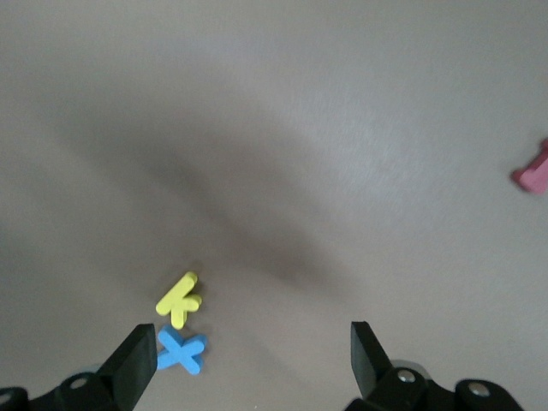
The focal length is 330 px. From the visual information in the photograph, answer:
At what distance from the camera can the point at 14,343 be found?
0.229m

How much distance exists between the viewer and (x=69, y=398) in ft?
0.314

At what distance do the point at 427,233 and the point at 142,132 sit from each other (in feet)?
0.606

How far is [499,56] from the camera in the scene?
0.182 metres

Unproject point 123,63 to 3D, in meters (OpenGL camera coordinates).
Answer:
(-0.090, 0.085, -0.194)

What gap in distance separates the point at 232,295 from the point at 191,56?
0.488 ft

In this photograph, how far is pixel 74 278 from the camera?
218mm

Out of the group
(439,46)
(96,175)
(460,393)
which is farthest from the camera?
(96,175)

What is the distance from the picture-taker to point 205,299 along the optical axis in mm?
217

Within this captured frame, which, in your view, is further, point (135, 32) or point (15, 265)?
point (15, 265)

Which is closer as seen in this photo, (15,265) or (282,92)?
(282,92)

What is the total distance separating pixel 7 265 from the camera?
0.218 meters

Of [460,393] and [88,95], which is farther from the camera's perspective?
[88,95]

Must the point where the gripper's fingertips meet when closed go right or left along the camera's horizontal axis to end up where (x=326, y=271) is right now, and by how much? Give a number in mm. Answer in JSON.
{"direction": "right", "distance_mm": 43}

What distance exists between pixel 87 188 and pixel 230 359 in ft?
0.477

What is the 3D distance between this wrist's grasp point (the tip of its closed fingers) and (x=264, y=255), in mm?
55

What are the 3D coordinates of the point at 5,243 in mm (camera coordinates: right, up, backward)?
(-178, -24, -216)

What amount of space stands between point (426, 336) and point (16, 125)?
291 mm

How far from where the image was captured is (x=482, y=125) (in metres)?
0.189

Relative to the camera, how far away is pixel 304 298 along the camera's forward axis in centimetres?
21.4

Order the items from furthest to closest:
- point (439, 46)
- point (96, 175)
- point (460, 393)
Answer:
point (96, 175), point (439, 46), point (460, 393)

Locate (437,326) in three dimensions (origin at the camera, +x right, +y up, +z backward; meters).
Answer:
(0.104, -0.077, -0.212)

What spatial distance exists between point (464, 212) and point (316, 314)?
11.1 cm

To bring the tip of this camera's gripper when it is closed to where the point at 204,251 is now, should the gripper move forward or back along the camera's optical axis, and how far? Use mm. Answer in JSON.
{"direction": "forward", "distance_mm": 48}

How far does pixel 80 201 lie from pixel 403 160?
0.201 m

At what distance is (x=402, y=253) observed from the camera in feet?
0.673

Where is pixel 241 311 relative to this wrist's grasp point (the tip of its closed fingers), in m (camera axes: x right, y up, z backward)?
(-0.012, -0.009, -0.054)
